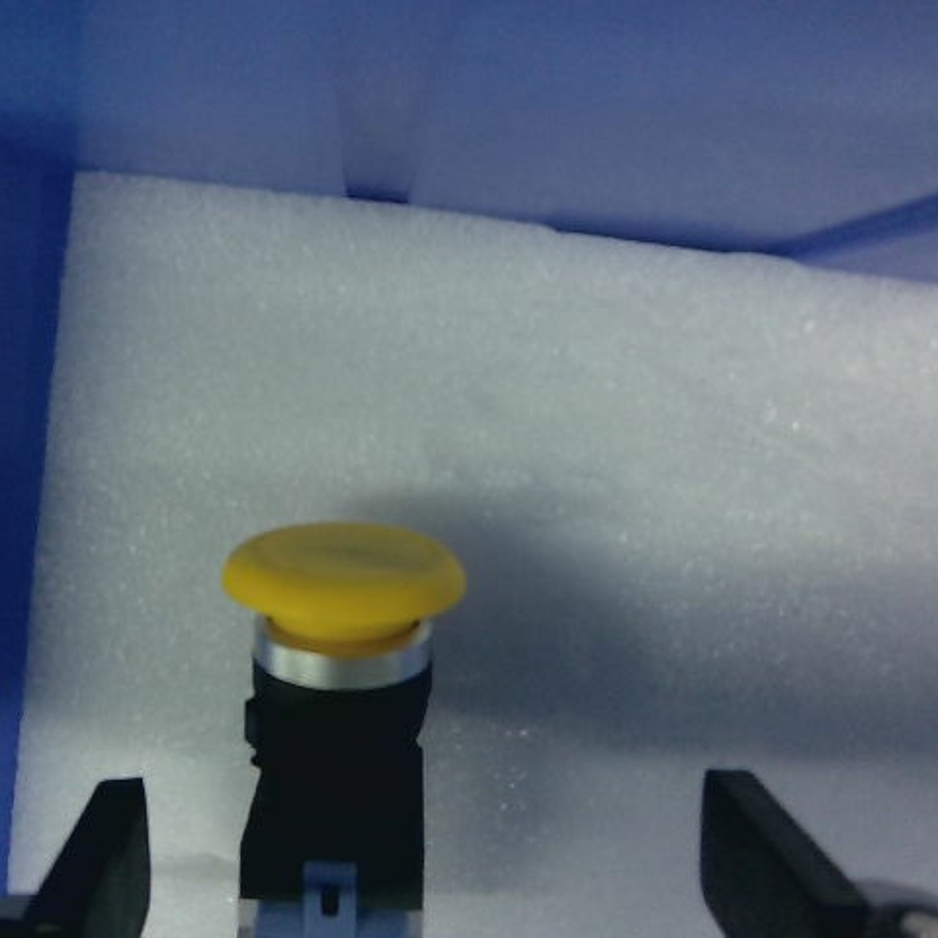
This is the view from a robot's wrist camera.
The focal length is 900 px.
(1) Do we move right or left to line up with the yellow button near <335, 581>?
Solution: Left.
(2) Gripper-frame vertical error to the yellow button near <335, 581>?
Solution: Up 4.3 centimetres.
